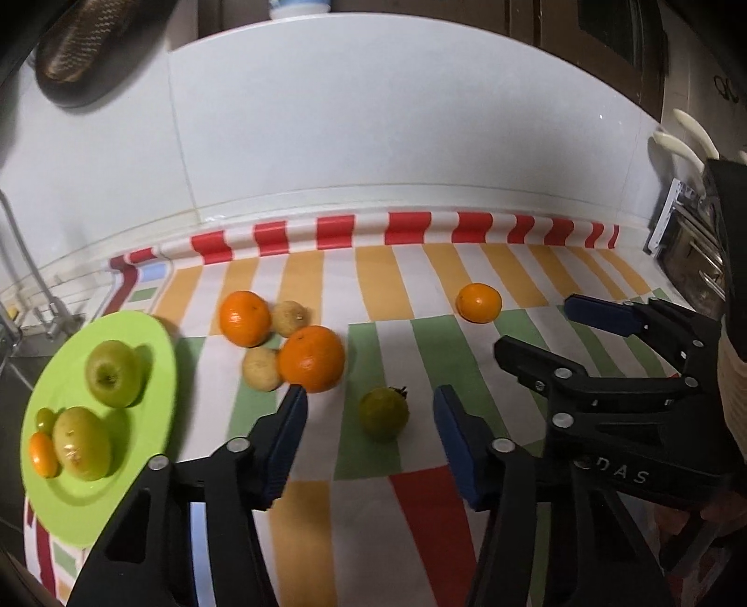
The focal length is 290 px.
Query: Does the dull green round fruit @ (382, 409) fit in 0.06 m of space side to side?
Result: Yes.
